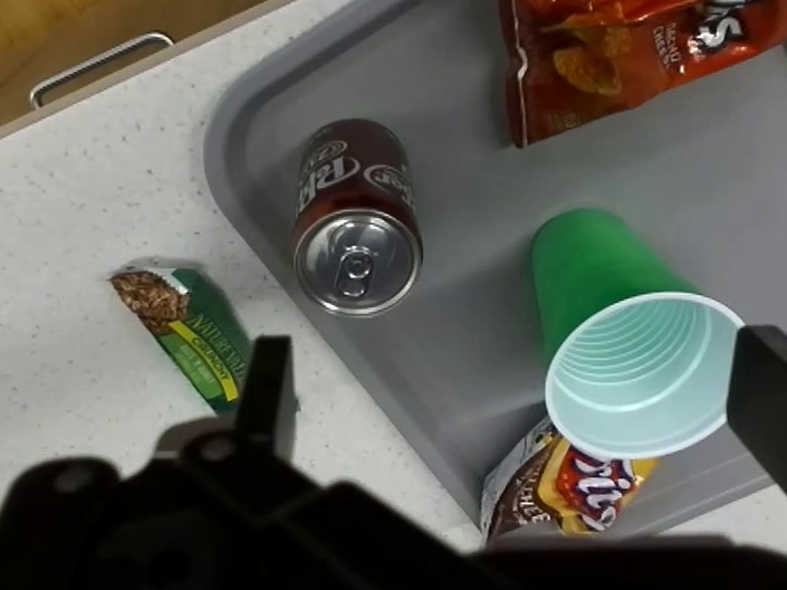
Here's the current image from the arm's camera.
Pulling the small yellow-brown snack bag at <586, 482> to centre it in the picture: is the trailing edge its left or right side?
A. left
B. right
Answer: B. right
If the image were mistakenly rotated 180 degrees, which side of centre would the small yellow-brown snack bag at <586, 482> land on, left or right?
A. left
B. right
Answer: A. left
